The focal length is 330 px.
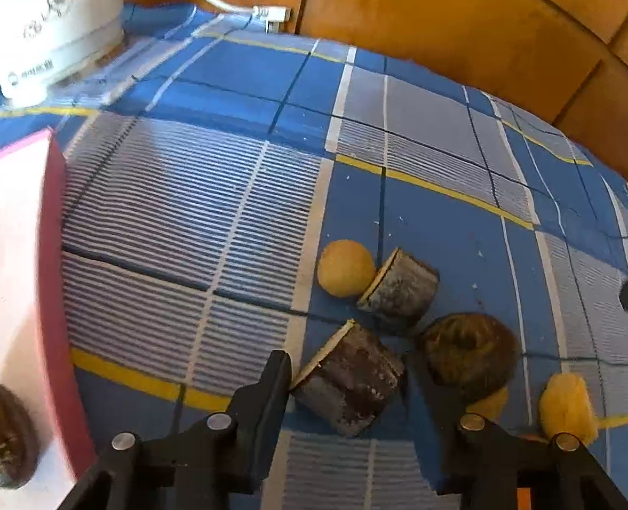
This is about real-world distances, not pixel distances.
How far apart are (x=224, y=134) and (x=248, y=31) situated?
0.201 metres

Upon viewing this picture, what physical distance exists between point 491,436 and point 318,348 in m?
0.086

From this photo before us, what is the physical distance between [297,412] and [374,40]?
40.2 centimetres

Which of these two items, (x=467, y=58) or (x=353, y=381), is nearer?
(x=353, y=381)

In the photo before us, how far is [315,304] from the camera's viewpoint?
149mm

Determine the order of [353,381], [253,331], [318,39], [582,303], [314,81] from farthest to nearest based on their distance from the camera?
1. [318,39]
2. [314,81]
3. [582,303]
4. [253,331]
5. [353,381]

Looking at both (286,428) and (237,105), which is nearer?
(286,428)

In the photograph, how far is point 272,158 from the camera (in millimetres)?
194

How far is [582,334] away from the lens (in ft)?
0.563

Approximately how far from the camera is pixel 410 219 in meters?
0.192

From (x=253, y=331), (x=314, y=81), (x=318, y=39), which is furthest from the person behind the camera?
(x=318, y=39)

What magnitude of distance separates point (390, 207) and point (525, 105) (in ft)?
1.165

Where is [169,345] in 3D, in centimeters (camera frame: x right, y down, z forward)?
(-6.1, 3.7, 12.4)

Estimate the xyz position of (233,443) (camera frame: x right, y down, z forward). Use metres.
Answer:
(-0.021, 0.046, 0.070)

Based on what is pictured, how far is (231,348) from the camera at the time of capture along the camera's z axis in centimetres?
13.0

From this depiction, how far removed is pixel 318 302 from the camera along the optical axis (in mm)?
150

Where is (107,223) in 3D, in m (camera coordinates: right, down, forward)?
(-0.108, -0.018, 0.146)

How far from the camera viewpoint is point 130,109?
193mm

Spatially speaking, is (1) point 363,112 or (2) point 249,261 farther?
(1) point 363,112

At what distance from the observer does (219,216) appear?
16.4 cm

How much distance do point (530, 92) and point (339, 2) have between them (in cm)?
28.1

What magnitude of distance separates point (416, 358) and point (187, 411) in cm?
9.0

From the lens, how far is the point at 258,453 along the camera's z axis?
6.8cm
